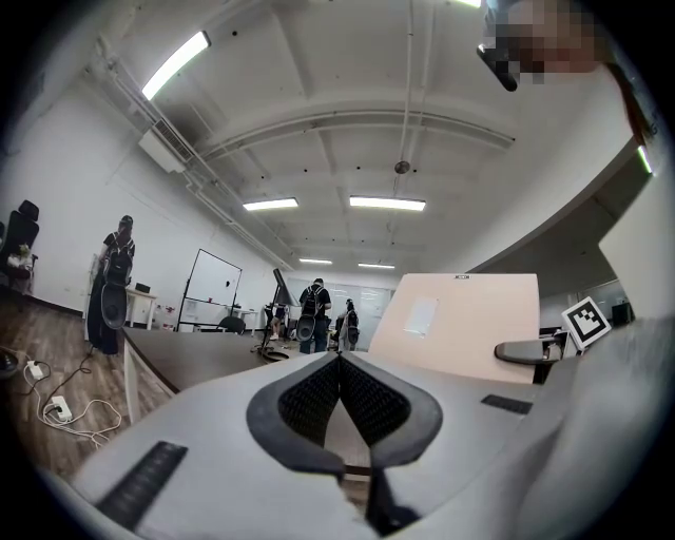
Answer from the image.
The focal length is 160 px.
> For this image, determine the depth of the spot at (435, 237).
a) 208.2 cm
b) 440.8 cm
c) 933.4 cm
b) 440.8 cm
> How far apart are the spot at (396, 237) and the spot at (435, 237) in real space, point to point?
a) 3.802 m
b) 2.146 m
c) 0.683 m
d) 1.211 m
d) 1.211 m
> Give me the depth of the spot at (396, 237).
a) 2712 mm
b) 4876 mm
b) 4876 mm
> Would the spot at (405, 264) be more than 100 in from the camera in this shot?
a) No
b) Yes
b) Yes
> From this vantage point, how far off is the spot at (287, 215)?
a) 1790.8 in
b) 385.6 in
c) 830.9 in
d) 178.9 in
d) 178.9 in
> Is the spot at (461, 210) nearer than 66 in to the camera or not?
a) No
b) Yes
a) No
